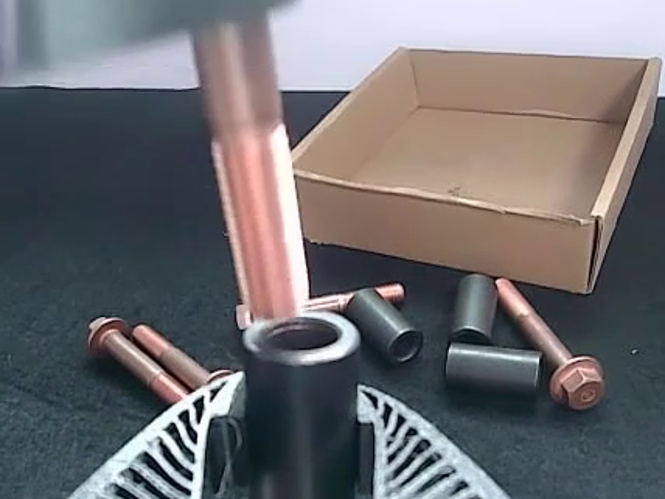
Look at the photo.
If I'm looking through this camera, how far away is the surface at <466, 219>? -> Around 32.5 cm.
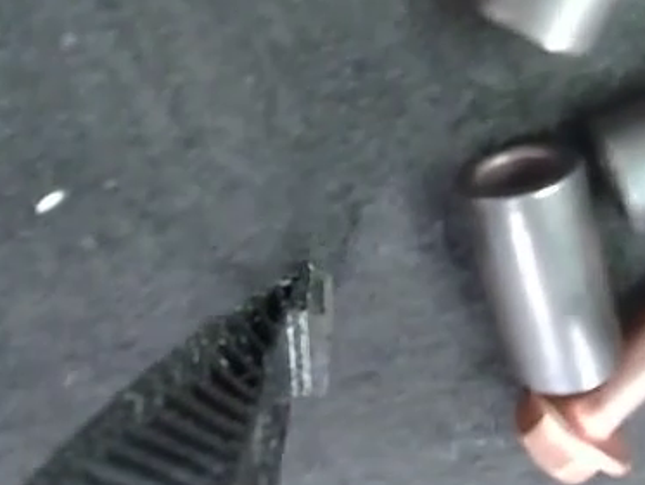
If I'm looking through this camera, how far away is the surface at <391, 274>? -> Around 15.2 cm.
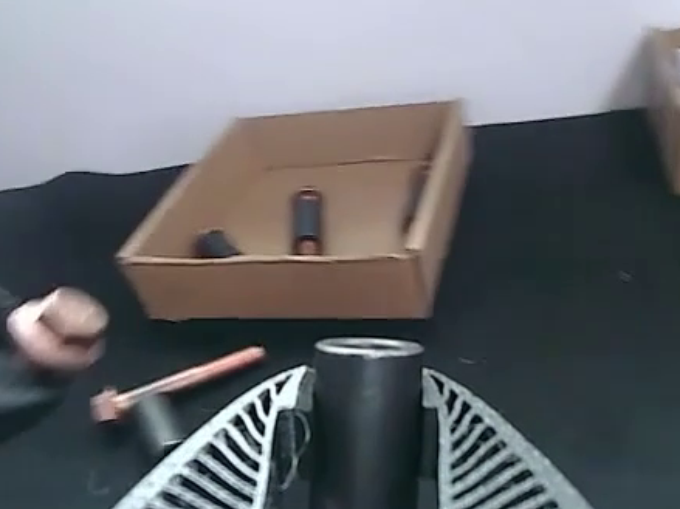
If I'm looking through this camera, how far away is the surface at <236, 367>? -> Around 34.9 cm.
